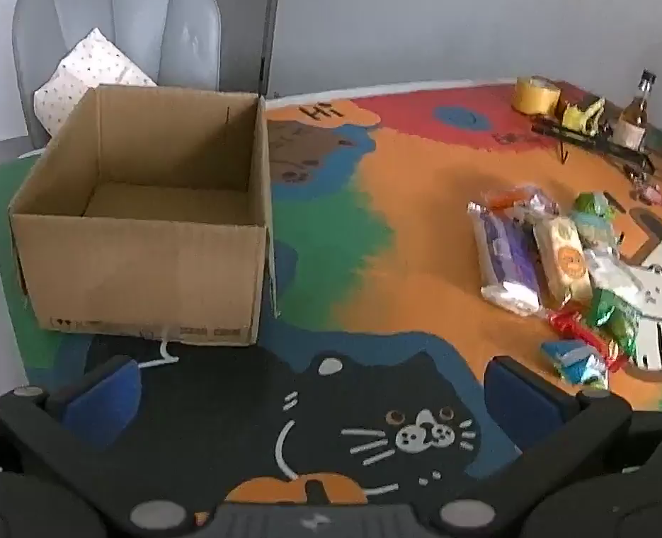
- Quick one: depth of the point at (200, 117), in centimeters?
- That's 43.4 centimeters.
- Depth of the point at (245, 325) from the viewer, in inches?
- It's roughly 12.9 inches from the lens.
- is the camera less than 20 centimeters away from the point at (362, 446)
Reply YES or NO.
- NO
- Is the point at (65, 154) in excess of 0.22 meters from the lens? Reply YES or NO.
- YES
